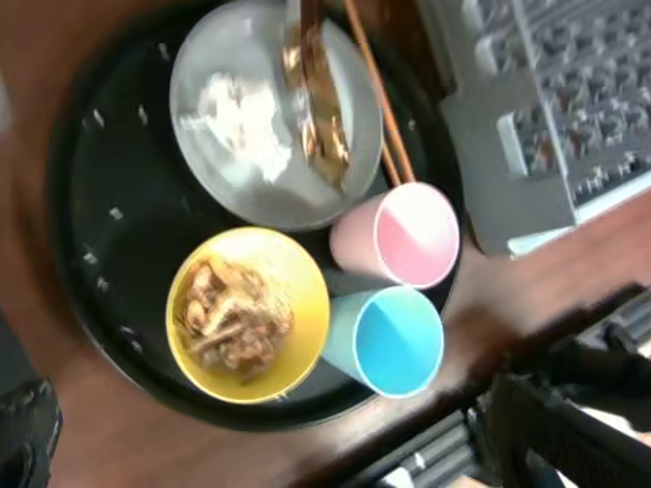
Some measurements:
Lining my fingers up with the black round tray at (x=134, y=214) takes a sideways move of 104 mm left.
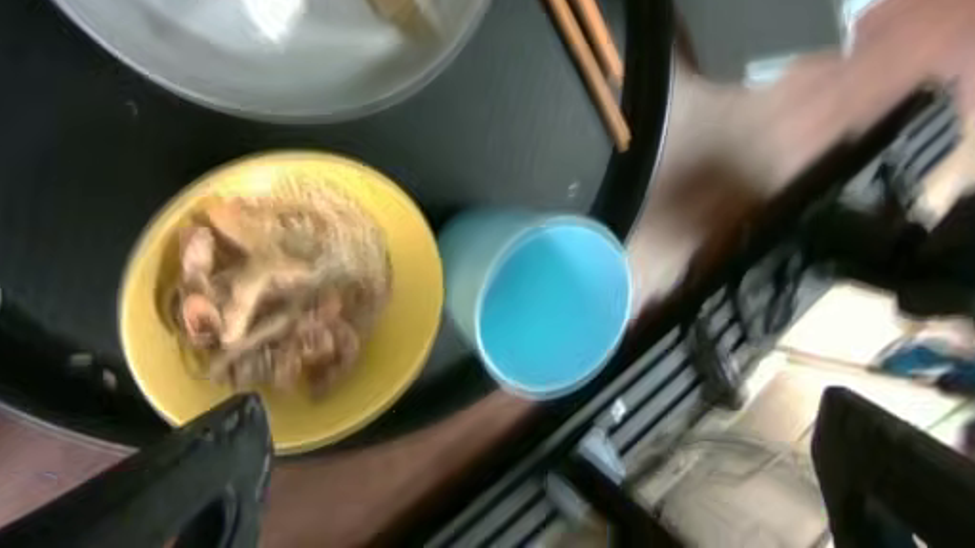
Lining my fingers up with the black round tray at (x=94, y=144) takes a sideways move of 176 mm left.
